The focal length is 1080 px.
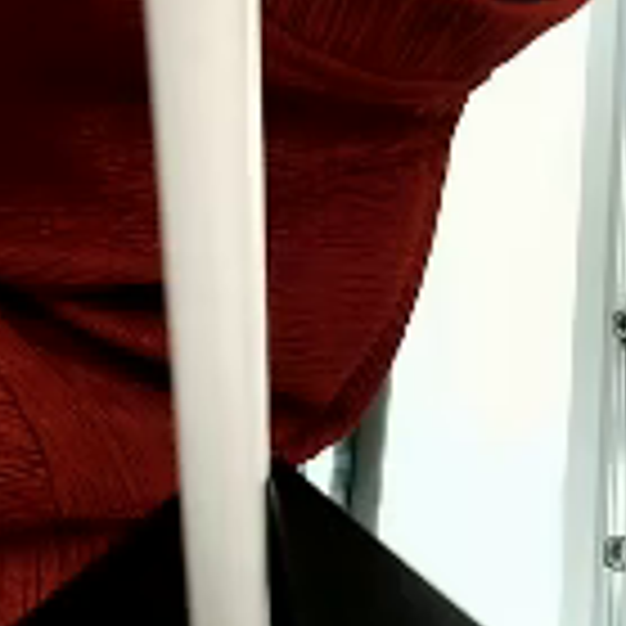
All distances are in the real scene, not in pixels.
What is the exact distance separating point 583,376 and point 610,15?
0.411 feet

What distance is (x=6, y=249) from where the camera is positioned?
20.6 cm

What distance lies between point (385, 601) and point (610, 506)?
26.2 centimetres

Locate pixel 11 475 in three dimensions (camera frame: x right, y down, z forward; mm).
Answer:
(-58, 31, 203)

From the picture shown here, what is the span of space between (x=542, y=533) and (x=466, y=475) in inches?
1.14

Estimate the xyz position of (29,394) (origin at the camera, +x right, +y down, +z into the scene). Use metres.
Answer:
(-0.056, 0.016, 0.209)

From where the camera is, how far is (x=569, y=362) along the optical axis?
333mm

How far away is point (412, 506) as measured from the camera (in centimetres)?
30.2

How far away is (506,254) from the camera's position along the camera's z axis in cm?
33.3

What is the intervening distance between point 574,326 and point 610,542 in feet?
0.21

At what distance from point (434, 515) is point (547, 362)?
0.06 m

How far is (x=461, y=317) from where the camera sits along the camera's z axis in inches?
12.68

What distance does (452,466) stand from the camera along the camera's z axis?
31.0cm

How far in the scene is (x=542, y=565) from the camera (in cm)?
31.4

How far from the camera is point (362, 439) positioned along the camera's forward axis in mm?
300

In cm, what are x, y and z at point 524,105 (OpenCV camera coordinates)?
(6.6, -6.5, 34.9)

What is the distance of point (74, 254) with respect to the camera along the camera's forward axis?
0.677ft

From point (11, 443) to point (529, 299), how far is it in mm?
180
